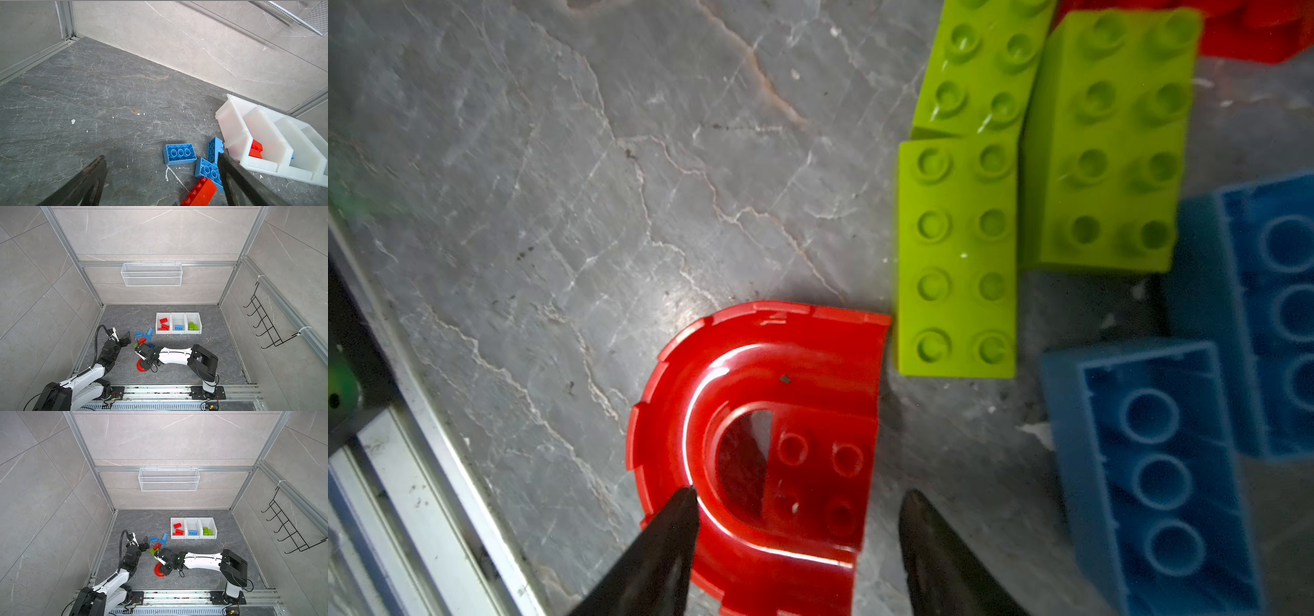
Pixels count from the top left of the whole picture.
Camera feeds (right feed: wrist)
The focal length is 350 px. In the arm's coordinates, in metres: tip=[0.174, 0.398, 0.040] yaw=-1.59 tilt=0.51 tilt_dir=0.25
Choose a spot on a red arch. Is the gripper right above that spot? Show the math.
Red arch: pixel (754, 362)
Going straight down, the gripper lands at: (801, 489)
Error right in the picture ≈ -0.017 m
Error up in the picture ≈ 0.035 m
Picture right, in the arm's axes = (cos(yaw), sin(yaw)) = (cos(-1.59), sin(-1.59)) = (-0.019, -1.000)
Picture up, in the arm's axes = (-sin(yaw), cos(yaw)) = (1.000, -0.019)
Move = error right × picture right + error up × picture up = -0.017 × (-0.019, -1.000) + 0.035 × (1.000, -0.019) = (0.035, 0.016) m
Target = tip + move = (0.174, 0.398) + (0.035, 0.016) = (0.209, 0.414) m
Distance to move = √(0.035² + 0.016²) = 0.038 m
Lined up (within 0.02 m)? 0.038 ≥ 0.02, so no
